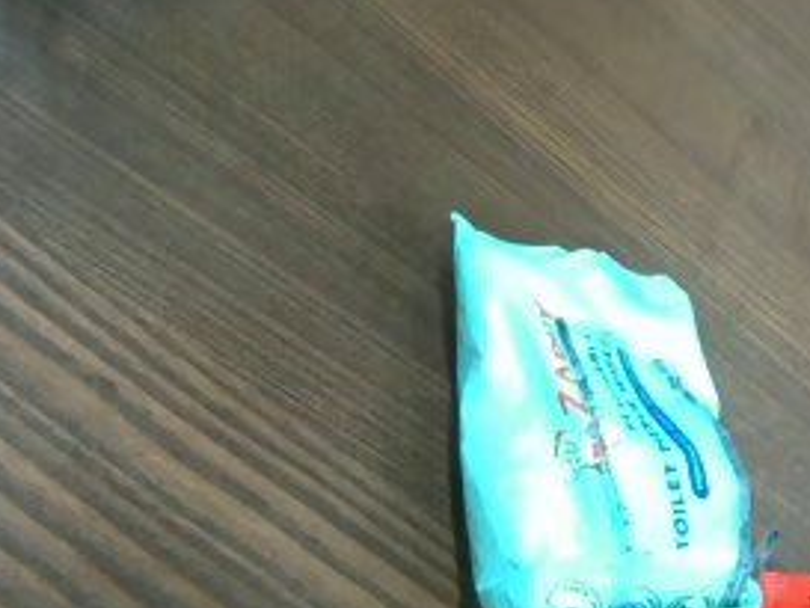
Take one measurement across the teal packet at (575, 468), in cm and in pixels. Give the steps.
Real size ≈ 6.3 cm
Opposite edges: (463, 484), (730, 447)
Size in pixels = sqrt((730 - 463)^2 + (484 - 447)^2) = 270 px
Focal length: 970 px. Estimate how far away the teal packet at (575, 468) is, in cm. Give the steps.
Distance from the camera = focal length * real size / size in pixels = 970 * 6.3 / 270 = 22.6 cm
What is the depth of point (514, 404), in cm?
21.4
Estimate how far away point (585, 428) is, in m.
0.215
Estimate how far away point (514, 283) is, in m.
0.234
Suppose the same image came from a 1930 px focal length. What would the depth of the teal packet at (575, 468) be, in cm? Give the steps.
Distance from the camera = focal length * real size / size in pixels = 1930 * 6.3 / 270 = 45.0 cm
